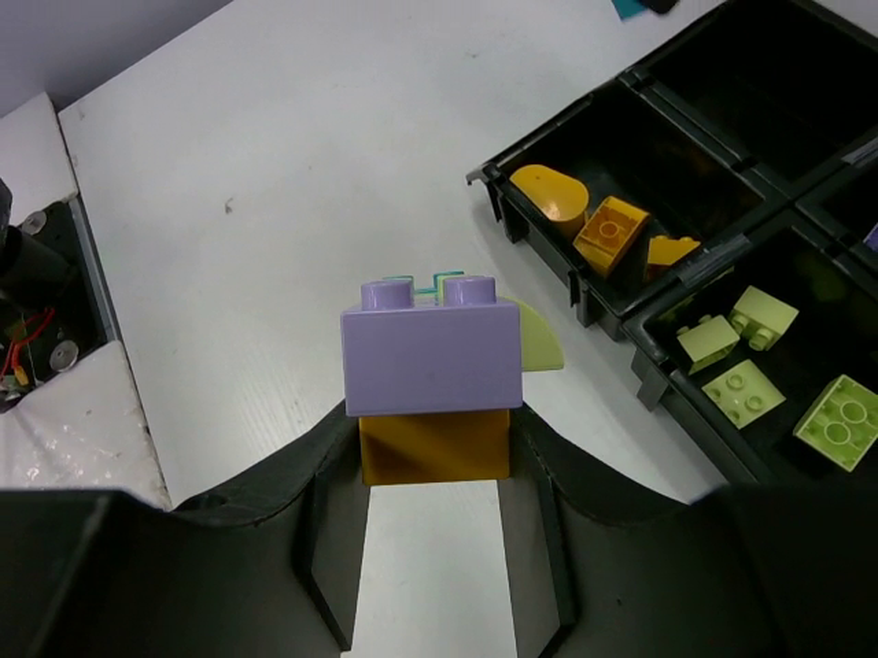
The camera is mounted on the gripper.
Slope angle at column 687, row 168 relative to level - 89°
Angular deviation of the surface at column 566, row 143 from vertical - 10°
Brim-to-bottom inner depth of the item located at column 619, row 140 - 3.0 in
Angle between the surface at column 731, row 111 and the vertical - 89°
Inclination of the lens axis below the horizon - 65°
